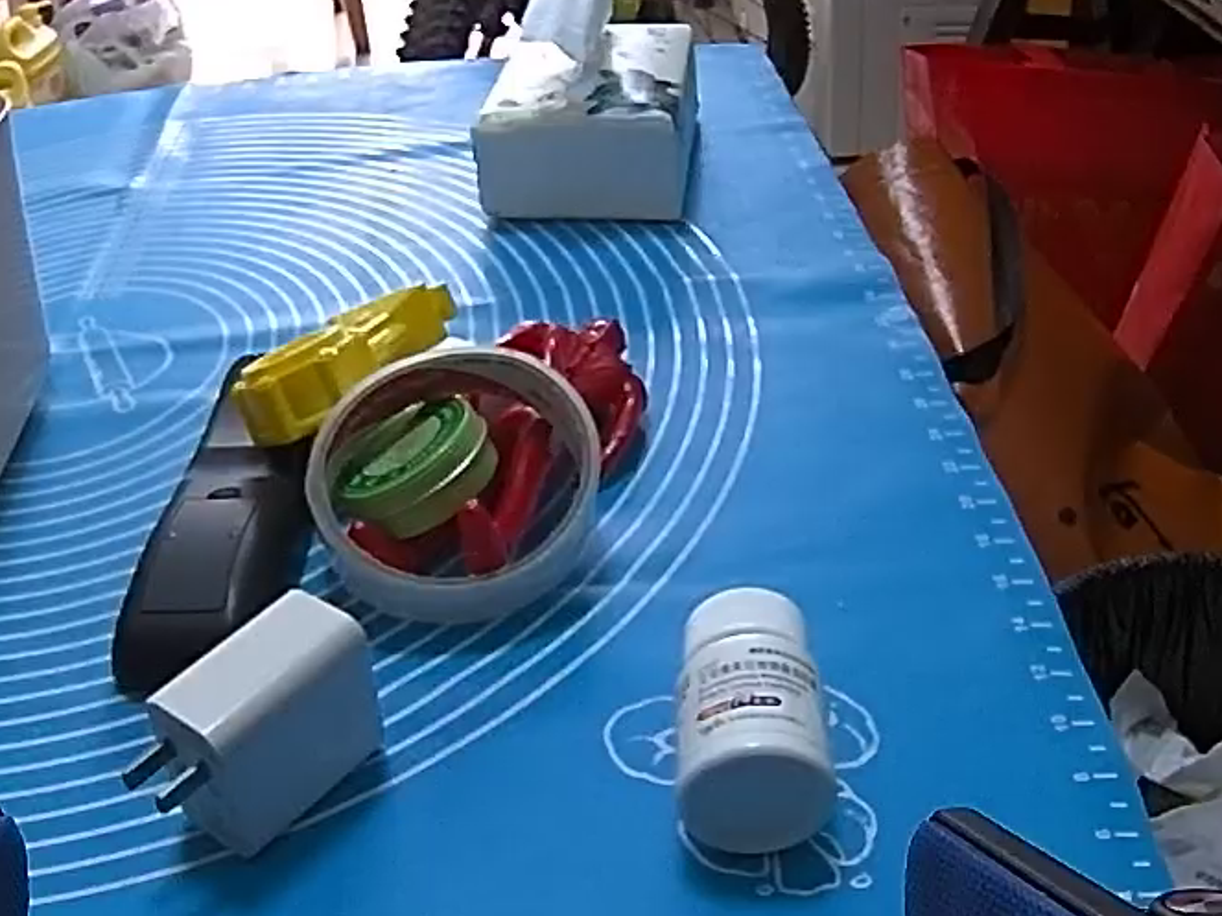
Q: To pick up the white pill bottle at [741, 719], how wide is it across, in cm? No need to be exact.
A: Approx. 4 cm
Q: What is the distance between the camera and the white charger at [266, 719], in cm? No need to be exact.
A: Approx. 32 cm
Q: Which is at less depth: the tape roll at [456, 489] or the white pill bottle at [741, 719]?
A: The white pill bottle
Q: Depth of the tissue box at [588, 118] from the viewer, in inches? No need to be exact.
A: Approx. 23 in
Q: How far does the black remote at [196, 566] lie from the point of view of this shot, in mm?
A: Approx. 394 mm
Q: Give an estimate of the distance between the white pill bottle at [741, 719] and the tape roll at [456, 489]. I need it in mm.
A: Approx. 131 mm
